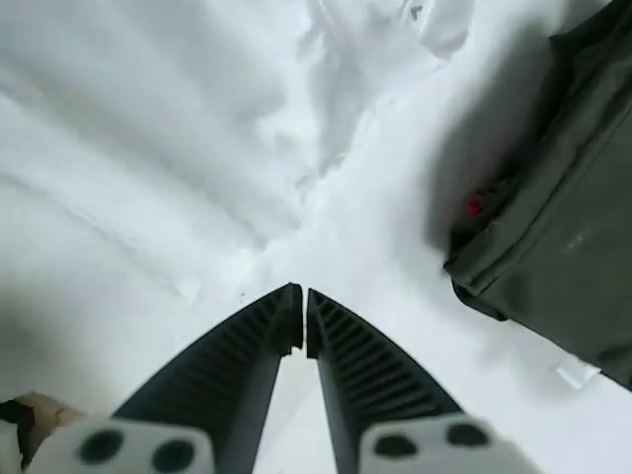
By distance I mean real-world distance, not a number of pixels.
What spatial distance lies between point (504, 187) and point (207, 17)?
136mm

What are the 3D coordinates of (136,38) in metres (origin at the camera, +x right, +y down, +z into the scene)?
(-0.072, -0.076, 0.170)

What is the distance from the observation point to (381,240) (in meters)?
0.207

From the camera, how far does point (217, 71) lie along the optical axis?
0.178 metres

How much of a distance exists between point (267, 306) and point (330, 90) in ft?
0.350

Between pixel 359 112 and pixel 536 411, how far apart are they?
189 mm

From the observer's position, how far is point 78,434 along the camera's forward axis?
7.3 centimetres

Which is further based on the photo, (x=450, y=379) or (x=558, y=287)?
(x=450, y=379)

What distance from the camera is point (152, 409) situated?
3.30 inches

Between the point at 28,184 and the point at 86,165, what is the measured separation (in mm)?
22

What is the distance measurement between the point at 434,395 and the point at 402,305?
129mm

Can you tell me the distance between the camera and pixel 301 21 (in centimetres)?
18.1

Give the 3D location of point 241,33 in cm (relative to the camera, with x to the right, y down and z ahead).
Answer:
(-3.3, -8.1, 17.7)

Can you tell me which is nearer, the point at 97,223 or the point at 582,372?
the point at 97,223

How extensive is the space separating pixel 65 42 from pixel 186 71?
43 millimetres

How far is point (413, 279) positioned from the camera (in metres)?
0.215

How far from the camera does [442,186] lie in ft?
0.684

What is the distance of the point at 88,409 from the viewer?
0.194 meters

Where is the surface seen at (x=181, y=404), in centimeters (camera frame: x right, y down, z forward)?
(-2.8, 3.2, 8.5)

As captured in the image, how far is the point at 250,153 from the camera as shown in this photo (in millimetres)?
187
